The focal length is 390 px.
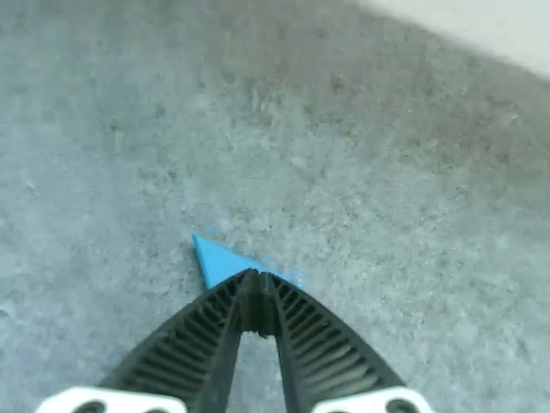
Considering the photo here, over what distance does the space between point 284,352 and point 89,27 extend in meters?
0.197

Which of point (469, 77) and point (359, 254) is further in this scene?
point (469, 77)

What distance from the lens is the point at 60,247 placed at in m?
0.149

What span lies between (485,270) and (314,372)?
11.8 centimetres

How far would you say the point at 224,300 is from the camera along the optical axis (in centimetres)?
10.7

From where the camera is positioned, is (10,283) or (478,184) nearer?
(10,283)

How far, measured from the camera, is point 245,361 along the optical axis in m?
0.139

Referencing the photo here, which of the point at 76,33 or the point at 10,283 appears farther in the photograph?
the point at 76,33

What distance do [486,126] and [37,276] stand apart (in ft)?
0.719

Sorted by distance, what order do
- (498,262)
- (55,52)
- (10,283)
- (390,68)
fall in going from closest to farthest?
(10,283) → (498,262) → (55,52) → (390,68)

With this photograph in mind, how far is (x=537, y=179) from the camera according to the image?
0.195 m

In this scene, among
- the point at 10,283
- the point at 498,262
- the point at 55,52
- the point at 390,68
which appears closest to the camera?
the point at 10,283

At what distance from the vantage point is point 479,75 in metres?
0.224

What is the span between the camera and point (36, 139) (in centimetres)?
16.8

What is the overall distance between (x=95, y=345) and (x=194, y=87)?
0.124 metres

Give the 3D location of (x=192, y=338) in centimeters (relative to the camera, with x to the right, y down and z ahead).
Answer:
(-2.1, 3.0, 8.9)

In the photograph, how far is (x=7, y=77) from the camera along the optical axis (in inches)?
7.13

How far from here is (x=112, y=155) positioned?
0.170 metres

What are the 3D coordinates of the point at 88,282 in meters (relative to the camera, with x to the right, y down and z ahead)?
(-0.073, 0.028, 0.145)

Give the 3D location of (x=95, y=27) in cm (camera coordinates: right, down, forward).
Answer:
(-9.9, -9.3, 20.2)

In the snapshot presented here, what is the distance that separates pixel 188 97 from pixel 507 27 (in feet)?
0.602

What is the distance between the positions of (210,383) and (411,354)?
95mm

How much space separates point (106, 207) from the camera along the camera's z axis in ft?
0.521
